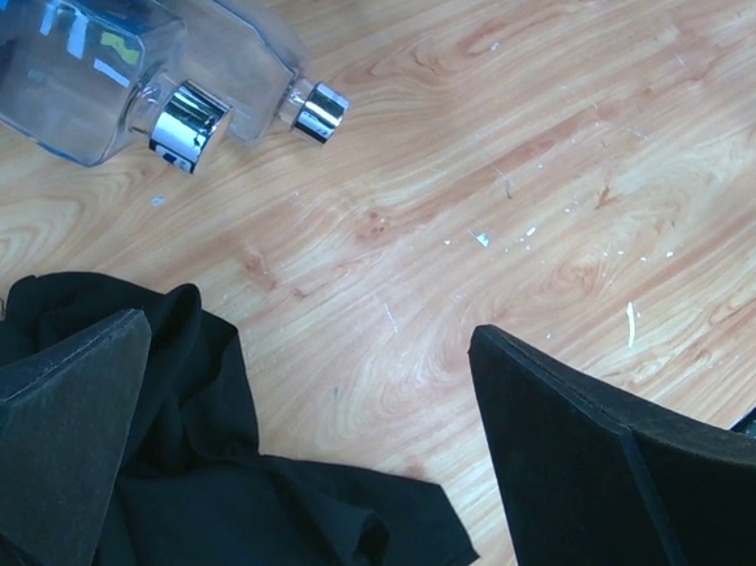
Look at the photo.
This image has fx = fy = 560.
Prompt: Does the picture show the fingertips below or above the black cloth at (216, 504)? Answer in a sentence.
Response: In the picture, the fingertips are above the black cloth at (216, 504).

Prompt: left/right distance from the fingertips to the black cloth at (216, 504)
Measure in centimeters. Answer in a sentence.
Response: To line the gripper up with the black cloth at (216, 504), it needs to move 4.5 cm to the left.

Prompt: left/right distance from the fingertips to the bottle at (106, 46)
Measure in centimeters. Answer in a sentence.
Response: To line the gripper up with the bottle at (106, 46), it needs to move 7.5 cm to the left.

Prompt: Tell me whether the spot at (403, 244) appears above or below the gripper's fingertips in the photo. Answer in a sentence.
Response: The spot at (403, 244) appears above the gripper's fingertips in the photo.

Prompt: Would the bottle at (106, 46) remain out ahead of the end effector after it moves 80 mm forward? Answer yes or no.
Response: yes

